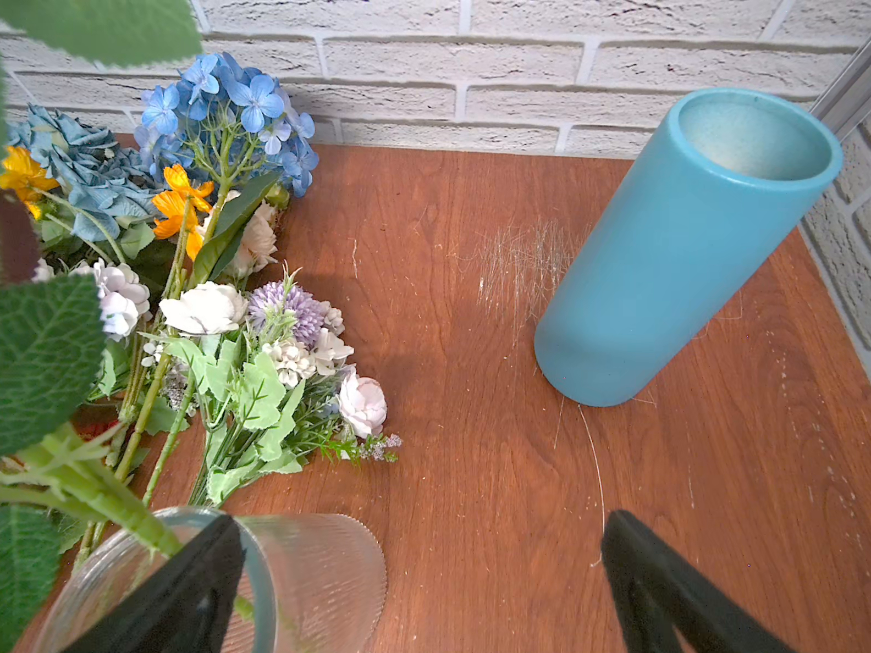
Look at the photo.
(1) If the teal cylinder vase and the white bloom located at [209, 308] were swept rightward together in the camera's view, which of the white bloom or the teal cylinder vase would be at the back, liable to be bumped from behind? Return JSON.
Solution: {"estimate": "the white bloom"}
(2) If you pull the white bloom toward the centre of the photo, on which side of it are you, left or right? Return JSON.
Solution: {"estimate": "right"}
